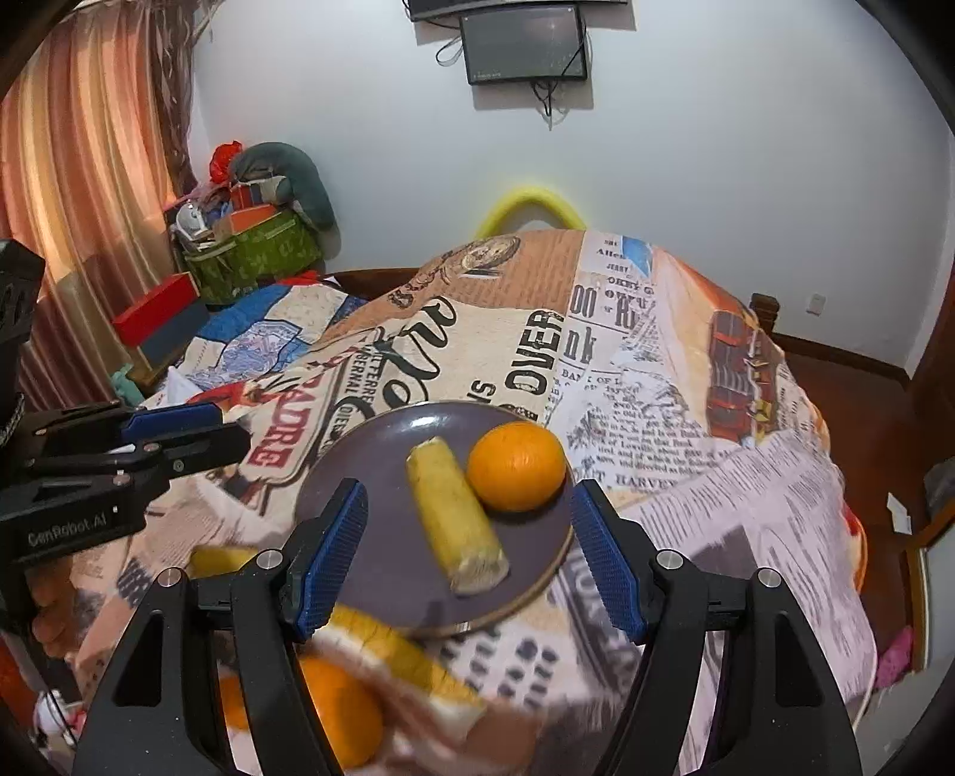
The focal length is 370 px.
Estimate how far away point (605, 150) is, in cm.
98.2
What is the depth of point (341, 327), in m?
0.57
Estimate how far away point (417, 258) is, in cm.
150.2
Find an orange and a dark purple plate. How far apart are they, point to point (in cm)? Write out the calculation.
Orange: at (515, 464), depth ≈ 21.5 cm
Dark purple plate: at (396, 580), depth ≈ 20.4 cm
Difference across the image ≈ 10.2 cm
Depth difference = 21.5 - 20.4 = 1.1 cm
Distance = sqrt(difference across the image^2 + depth difference^2) = sqrt(10.2^2 + 1.1^2) = 10.3 cm
